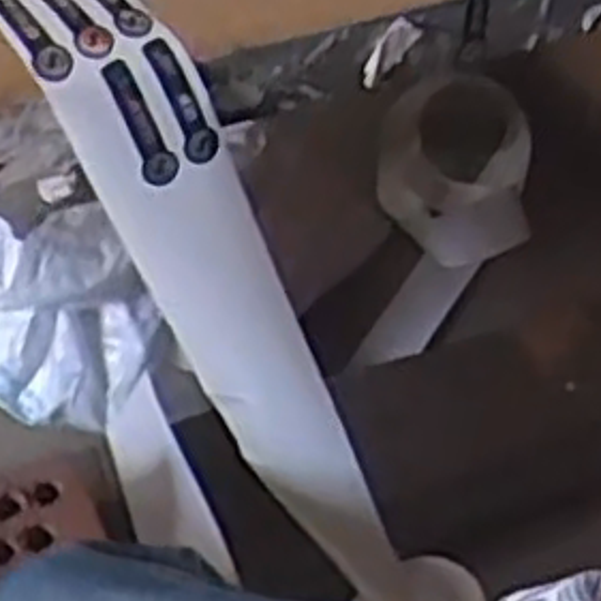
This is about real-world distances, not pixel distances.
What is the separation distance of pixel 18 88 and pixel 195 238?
10.3 centimetres

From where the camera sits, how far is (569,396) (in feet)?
3.796

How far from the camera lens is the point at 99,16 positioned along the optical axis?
19.83 inches

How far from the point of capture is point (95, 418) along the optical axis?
1128 millimetres

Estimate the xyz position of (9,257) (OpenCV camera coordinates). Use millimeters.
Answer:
(-229, -34, 1016)

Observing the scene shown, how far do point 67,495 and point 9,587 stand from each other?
0.438 m

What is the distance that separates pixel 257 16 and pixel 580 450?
0.645 m

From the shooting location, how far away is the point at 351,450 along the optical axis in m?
0.628

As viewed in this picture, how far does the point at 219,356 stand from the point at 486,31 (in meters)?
0.188

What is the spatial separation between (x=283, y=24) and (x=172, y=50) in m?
0.049

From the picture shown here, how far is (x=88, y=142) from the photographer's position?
502mm

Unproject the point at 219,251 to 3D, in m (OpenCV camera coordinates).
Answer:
(-0.035, -0.021, 0.553)

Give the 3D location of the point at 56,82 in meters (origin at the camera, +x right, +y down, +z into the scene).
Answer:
(-0.093, -0.083, 0.487)

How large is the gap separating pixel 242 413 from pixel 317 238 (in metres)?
0.840

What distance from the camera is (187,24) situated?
52.2 centimetres

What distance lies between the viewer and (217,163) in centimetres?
53.0

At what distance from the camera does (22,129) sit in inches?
19.43

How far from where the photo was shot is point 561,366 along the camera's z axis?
119.1 cm
